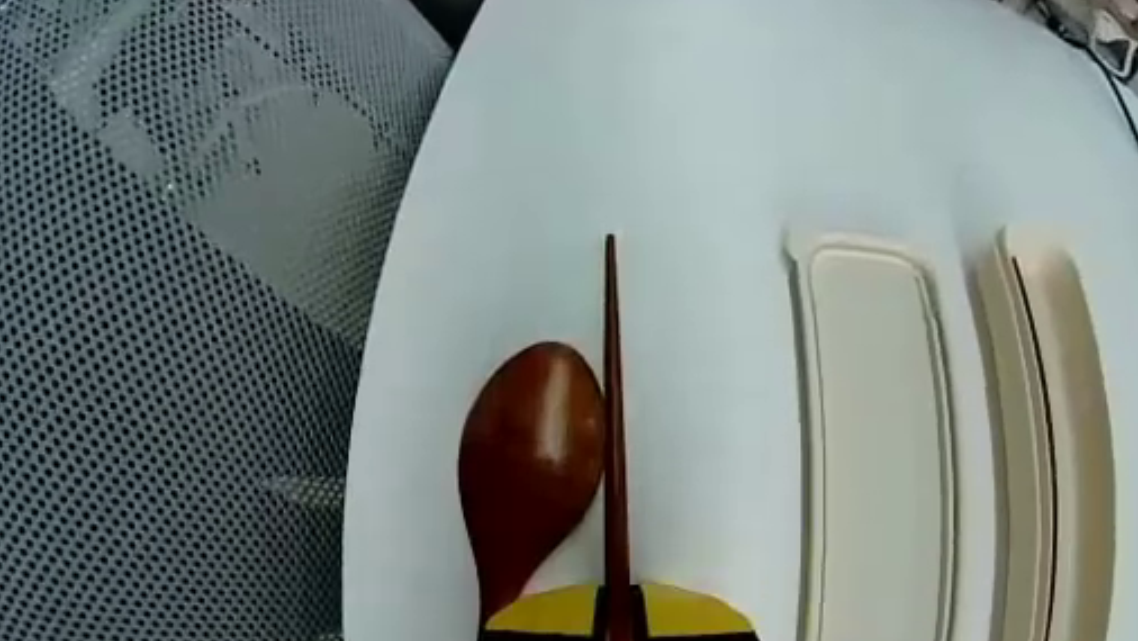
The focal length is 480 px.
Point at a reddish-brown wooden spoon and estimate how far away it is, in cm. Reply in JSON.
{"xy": [531, 441], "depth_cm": 12.4}
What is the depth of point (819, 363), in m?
0.140
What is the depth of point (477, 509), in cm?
12.2
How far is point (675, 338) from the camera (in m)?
0.144
